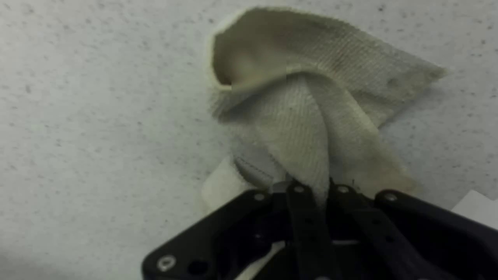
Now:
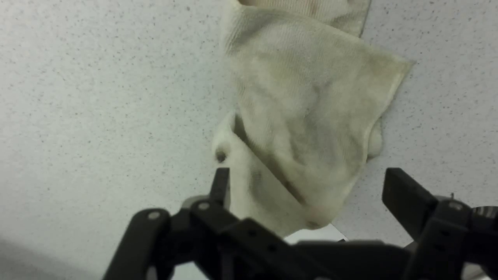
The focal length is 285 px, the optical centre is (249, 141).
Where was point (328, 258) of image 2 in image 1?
on the gripper
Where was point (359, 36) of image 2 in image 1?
moved
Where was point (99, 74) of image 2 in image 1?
out of view
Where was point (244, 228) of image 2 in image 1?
on the gripper
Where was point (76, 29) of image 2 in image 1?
out of view
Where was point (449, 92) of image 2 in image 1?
out of view
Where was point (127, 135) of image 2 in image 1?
out of view
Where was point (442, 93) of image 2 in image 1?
out of view
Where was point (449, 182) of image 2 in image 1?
out of view
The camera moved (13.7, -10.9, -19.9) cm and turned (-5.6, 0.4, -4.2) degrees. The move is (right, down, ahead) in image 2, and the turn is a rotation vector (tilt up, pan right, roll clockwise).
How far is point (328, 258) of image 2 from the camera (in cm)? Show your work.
In image 1: it moves with the camera, so can't triangulate
Depth ≈ 8.9 cm
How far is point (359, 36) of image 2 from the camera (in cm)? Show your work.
In image 1: it moved, so can't triangulate
Depth ≈ 22.8 cm
